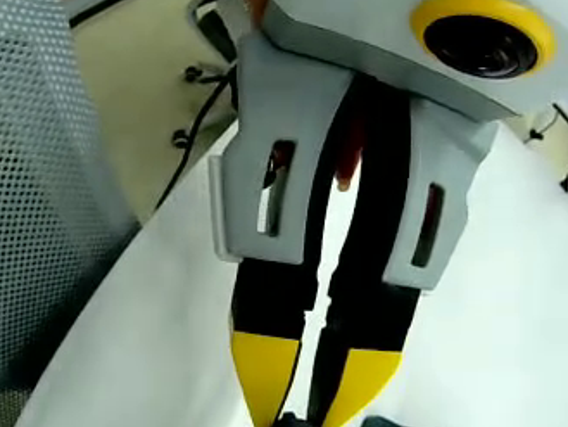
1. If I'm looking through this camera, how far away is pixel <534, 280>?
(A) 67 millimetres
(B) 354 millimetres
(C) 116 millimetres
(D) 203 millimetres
B
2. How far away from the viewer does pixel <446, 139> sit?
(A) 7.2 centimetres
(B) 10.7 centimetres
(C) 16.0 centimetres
B
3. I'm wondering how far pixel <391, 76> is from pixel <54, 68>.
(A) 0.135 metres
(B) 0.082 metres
A
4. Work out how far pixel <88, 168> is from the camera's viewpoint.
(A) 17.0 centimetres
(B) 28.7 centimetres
A
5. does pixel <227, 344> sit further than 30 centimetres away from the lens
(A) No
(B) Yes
A
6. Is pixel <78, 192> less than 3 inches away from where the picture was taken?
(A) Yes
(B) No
B
